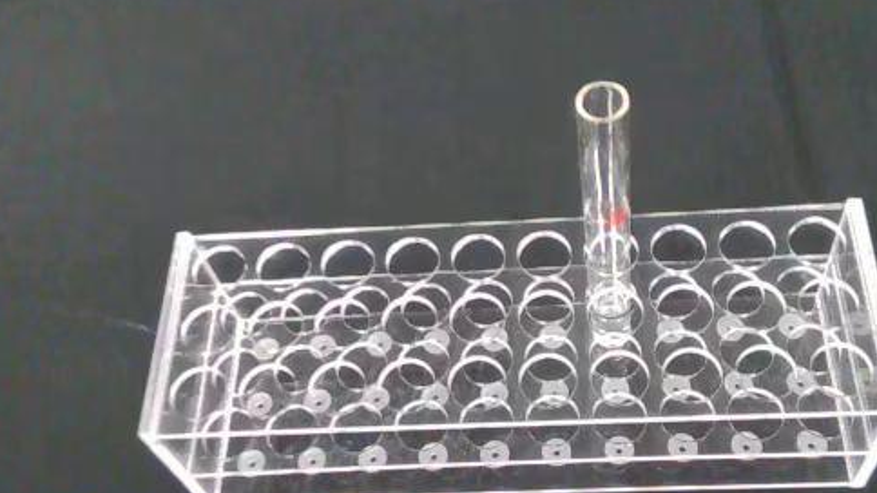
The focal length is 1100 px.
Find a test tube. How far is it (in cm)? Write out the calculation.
Location: (602, 104)
Opposite edges: (582, 201), (629, 200)
Size in pixels = sqrt((629 - 582)^2 + (201 - 200)^2) = 47 px
Actual size: about 1.5 cm
Depth = focal length * actual size / size in pixels = 1100 * 1.5 / 47 = 35.1 cm
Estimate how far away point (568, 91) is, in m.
0.523
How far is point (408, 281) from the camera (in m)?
0.404
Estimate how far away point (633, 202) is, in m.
0.485
